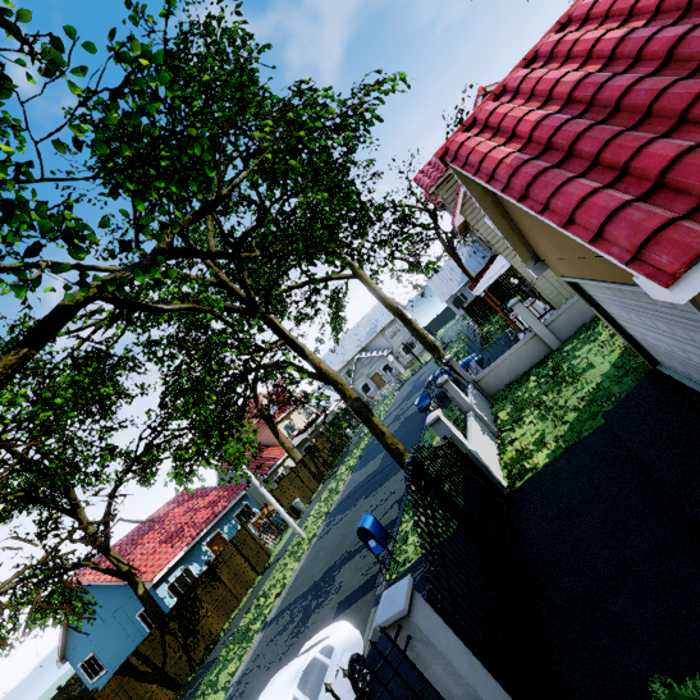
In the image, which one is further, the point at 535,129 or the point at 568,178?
the point at 535,129

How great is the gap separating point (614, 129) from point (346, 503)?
20756 mm

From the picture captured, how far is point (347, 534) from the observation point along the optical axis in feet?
56.8

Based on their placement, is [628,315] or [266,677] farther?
[266,677]

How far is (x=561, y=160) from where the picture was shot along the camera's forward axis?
423 cm

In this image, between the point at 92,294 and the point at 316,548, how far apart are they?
58.3ft

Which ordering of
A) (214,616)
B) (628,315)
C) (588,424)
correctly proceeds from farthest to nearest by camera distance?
1. (214,616)
2. (588,424)
3. (628,315)

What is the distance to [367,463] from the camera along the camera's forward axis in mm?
25751

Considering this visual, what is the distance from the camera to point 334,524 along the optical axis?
66.3ft

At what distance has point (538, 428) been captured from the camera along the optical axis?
1117cm

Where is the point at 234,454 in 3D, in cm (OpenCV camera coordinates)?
(-341, 308, 1222)

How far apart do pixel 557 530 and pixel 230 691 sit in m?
12.2

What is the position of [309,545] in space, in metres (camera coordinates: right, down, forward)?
(-2.01, 9.50, 20.44)

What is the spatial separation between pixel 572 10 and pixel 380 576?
13.0 m

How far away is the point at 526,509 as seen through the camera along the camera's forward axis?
28.7 feet

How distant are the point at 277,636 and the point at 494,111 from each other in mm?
16104

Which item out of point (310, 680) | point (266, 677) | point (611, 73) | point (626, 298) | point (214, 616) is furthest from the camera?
point (214, 616)

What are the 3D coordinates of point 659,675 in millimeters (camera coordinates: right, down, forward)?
(3219, 3369, 4495)

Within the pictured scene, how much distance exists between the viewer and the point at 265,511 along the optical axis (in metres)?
30.1

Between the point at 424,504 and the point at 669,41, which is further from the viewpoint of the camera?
the point at 424,504

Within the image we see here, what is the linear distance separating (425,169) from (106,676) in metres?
34.6

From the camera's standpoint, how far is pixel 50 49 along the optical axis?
293 cm

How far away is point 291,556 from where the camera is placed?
21313 millimetres
